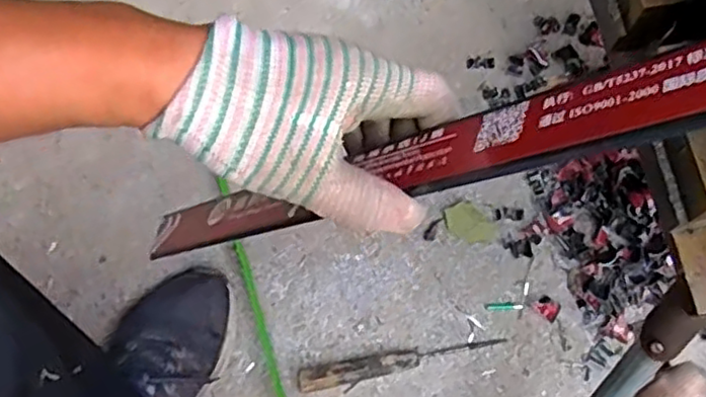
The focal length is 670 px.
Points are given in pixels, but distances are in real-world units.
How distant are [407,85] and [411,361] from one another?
46.9 cm

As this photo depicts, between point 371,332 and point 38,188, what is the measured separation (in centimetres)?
42.5

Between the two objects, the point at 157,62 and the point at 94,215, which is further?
the point at 94,215

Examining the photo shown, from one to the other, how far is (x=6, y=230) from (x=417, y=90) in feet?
2.151

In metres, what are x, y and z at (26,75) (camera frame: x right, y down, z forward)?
(-0.121, -0.046, 0.261)

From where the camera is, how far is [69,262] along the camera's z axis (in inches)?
31.18

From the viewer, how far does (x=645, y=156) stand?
17.19 inches

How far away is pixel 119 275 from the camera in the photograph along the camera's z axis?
2.576ft

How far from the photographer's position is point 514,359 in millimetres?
727

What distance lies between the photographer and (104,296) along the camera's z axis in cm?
77.8

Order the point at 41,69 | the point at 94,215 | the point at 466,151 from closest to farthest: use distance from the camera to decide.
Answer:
the point at 41,69, the point at 466,151, the point at 94,215

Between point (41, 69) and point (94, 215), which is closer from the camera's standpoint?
point (41, 69)

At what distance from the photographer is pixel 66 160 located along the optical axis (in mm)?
829

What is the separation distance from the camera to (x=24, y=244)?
804 millimetres

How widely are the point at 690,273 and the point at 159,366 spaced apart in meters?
0.484

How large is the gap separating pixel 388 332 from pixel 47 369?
0.362 m

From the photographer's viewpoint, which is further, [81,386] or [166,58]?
[81,386]

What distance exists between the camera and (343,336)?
29.37 inches

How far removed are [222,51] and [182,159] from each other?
0.555 metres

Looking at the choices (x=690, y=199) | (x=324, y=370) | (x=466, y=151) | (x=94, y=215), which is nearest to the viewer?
(x=466, y=151)

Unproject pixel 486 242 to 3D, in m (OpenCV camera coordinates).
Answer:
(0.157, 0.052, 0.773)

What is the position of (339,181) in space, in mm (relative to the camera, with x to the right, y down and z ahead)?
(-5, -8, 303)

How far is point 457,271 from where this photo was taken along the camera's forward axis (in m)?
0.766
